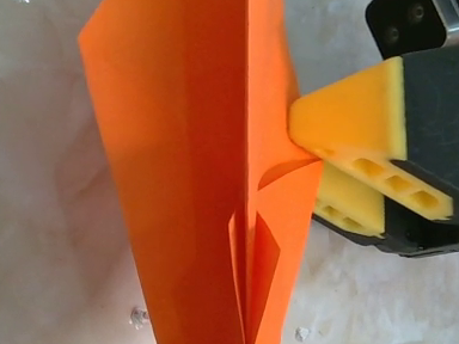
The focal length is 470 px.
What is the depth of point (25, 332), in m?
0.126
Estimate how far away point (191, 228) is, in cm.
11.1
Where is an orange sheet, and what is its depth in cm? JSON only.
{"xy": [184, 43], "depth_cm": 11.3}
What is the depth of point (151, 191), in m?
0.116
